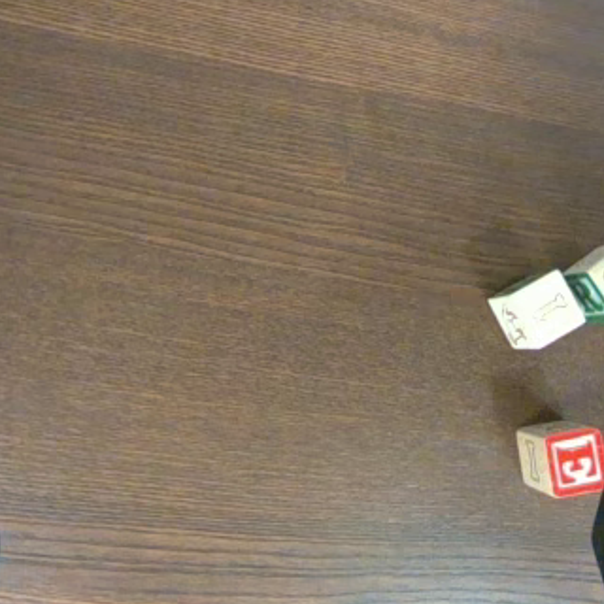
1. In photo terms, if a rope tied to the red-faced cube at (x=565, y=463) is pulled leftwards, does the red-faced cube at (x=565, y=463) move toward the centre or away from the centre?
toward the centre
2. If something struck the red-faced cube at (x=565, y=463) on its right as seen in the photo, would the red-faced cube at (x=565, y=463) move toward the edge or the middle of the frame?
the middle
